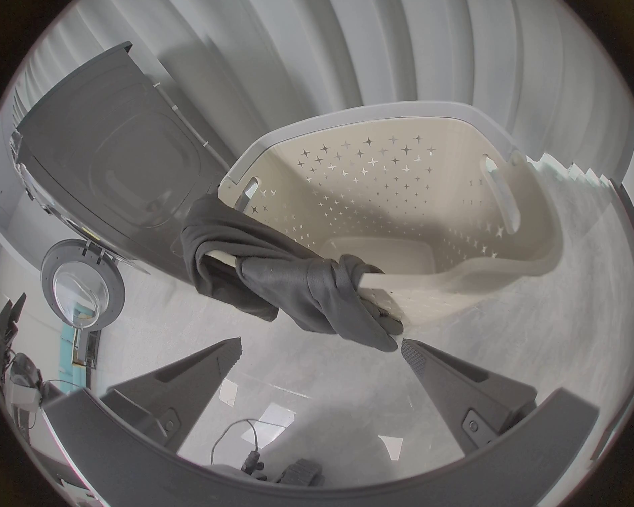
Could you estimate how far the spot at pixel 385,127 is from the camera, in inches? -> Estimated at 8.8 inches.
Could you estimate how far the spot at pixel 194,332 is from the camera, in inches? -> Estimated at 23.5 inches.
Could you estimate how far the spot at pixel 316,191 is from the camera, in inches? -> Estimated at 15.6 inches.
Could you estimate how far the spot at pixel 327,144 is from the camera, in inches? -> Estimated at 11.1 inches.
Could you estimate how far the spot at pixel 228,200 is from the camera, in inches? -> Estimated at 10.0 inches.
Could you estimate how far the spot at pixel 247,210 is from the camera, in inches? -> Estimated at 11.5 inches.
